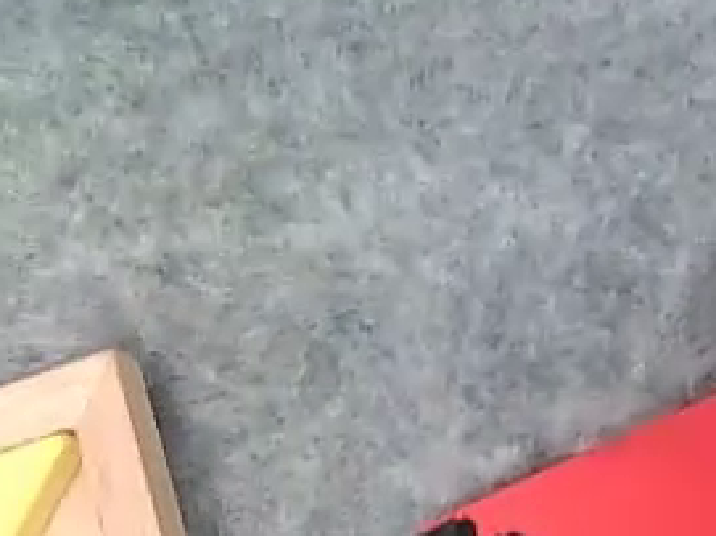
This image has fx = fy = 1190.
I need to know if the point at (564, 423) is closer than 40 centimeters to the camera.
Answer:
Yes
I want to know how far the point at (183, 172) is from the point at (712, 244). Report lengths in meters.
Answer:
The Euclidean distance from the point at (183, 172) to the point at (712, 244) measures 0.094 meters.
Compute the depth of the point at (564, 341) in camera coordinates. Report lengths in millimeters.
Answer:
From the viewpoint of this photo, the point at (564, 341) is 196 millimeters away.
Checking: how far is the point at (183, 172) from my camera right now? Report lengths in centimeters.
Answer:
The estimated depth of the point at (183, 172) from the camera is 22.2 centimeters.
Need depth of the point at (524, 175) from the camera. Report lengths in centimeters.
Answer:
The estimated depth of the point at (524, 175) from the camera is 20.5 centimeters.
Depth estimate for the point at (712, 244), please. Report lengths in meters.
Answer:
The point at (712, 244) has a depth from the camera of 0.194 meters.
